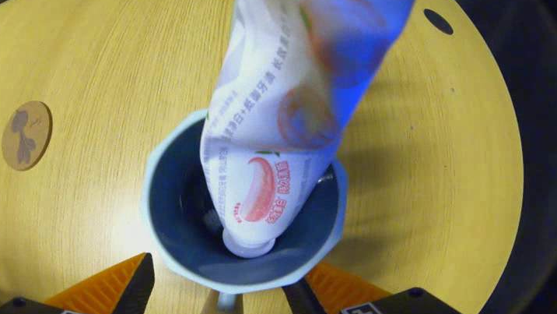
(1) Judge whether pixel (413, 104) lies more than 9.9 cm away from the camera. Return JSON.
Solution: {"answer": true}
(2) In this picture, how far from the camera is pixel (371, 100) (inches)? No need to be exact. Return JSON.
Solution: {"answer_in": 9}
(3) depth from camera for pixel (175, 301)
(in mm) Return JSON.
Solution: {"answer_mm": 160}
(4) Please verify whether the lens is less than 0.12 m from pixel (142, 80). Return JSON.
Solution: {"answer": false}
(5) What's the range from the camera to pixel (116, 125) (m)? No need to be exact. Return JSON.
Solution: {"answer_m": 0.18}
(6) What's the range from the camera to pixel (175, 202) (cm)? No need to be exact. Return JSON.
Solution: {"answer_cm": 11}
